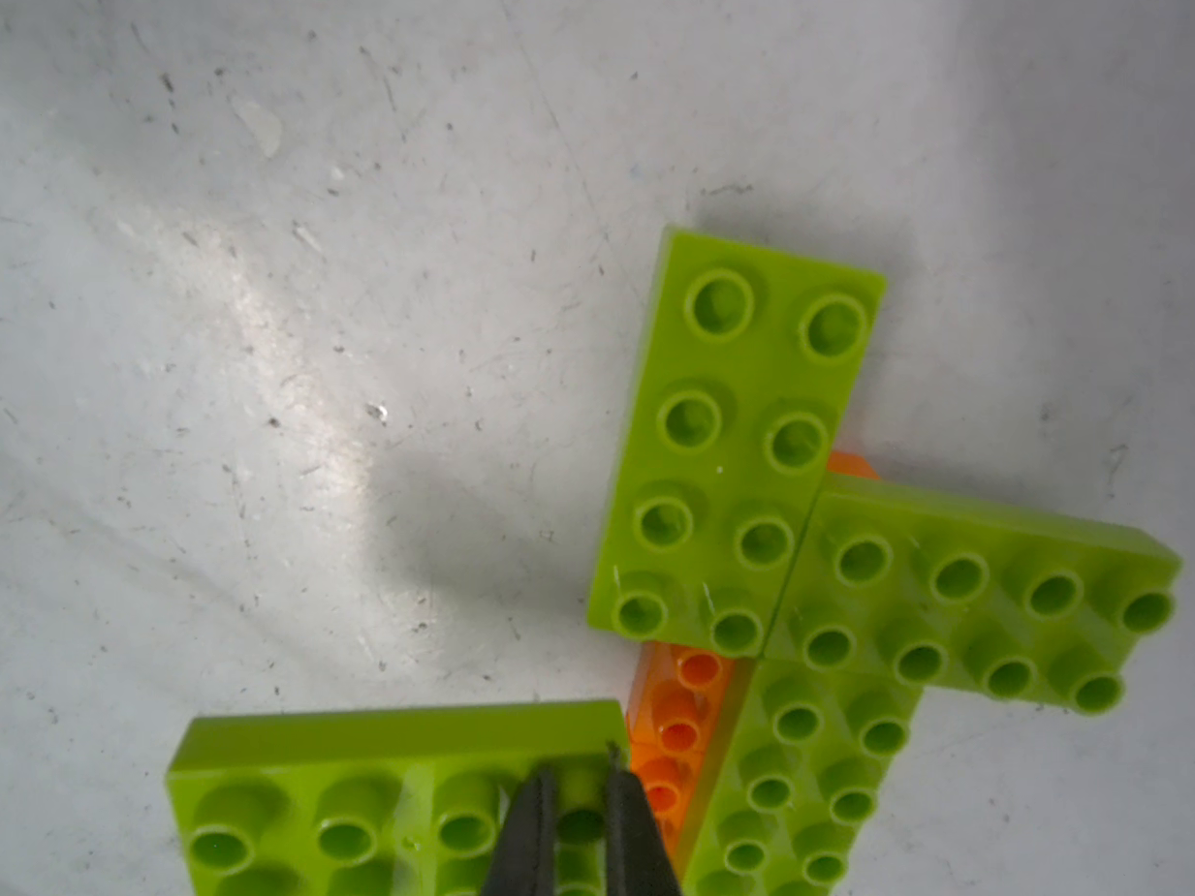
the green brick at <991, 600> estimated length: 60 millimeters.
the green brick at <991, 600> span across: 32 millimeters.
far object the lime-green lego brick at <339, 818> vs the green brick at <991, 600>: The green brick.
